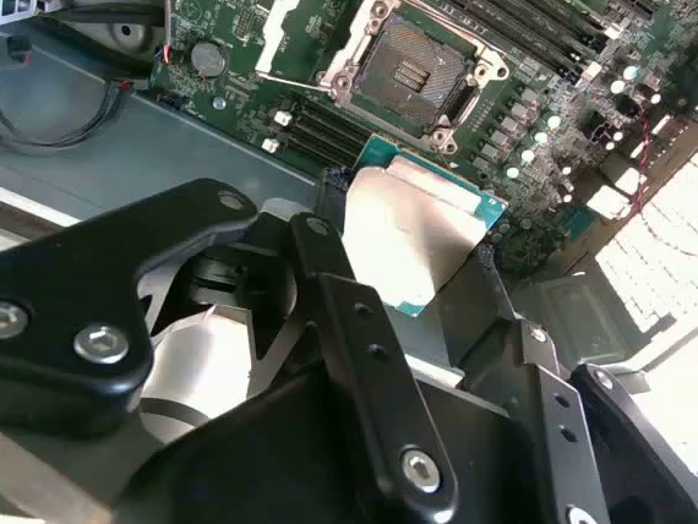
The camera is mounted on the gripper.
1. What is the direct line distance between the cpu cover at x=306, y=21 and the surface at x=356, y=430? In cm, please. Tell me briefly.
Looks like 27.2 cm.
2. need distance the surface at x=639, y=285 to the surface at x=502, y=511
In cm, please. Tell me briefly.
The distance is about 25.2 cm.
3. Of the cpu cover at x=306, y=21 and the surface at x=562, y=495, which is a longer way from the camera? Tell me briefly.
Farther: the cpu cover at x=306, y=21
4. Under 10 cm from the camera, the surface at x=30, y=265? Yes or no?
Yes
